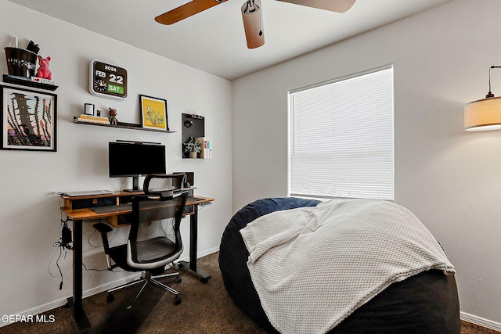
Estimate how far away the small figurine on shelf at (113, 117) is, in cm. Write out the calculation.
Opposite edges: (111, 108), (113, 125)
Real size ≈ 17.5 cm
Size in pixels = sqrt((113 - 111)^2 + (125 - 108)^2) = 17 px
Focal length ≈ 240 px
Distance = focal length * real size / size in pixels = 240 * 17.5 / 17 = 247.1 cm
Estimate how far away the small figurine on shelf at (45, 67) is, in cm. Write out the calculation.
Opposite edges: (47, 56), (47, 80)
Real size ≈ 20.4 cm
Size in pixels = 80 - 56 = 24 px
Distance = focal length * real size / size in pixels = 240 * 20.4 / 24 = 204.0 cm
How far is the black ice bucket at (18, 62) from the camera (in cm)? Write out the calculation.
Opposite edges: (5, 61), (36, 61)
Real size ≈ 24.5 cm
Size in pixels = 36 - 5 = 31 px
Distance = focal length * real size / size in pixels = 240 * 24.5 / 31 = 189.7 cm
